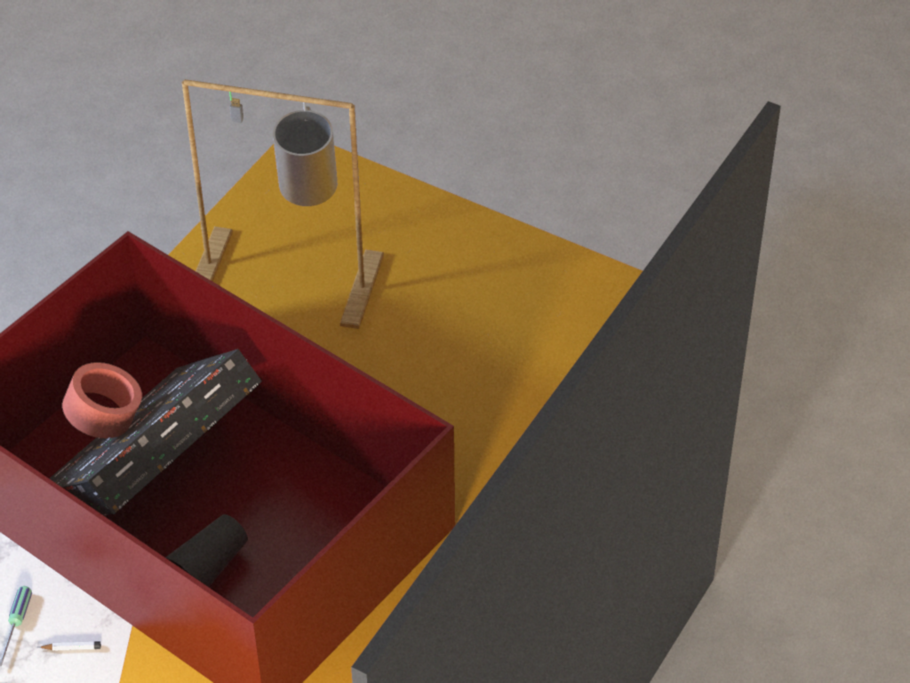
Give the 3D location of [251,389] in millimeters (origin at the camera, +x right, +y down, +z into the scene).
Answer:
(-286, 68, 2967)

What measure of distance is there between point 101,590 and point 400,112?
1.980m

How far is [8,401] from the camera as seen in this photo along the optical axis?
3011 millimetres

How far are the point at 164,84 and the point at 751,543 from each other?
1.732 metres

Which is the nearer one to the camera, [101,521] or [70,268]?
[101,521]

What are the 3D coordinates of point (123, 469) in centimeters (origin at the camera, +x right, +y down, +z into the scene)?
(-44.5, 17.1, 284.0)

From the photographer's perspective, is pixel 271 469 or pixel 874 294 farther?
pixel 874 294

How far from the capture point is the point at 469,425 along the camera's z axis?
310.1 cm

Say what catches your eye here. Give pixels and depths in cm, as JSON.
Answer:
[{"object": "screwdriver", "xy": [17, 613], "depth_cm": 286.0}]

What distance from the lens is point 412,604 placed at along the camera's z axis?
7.831ft

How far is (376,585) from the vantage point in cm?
285.1

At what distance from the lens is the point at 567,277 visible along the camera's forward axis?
10.827 feet

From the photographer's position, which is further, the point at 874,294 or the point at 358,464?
the point at 874,294

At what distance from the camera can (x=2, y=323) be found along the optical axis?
420.9 cm

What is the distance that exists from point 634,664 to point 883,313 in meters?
1.093

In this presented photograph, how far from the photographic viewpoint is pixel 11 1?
488.7cm

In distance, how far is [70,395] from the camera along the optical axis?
289.9 centimetres

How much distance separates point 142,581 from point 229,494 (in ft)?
0.962
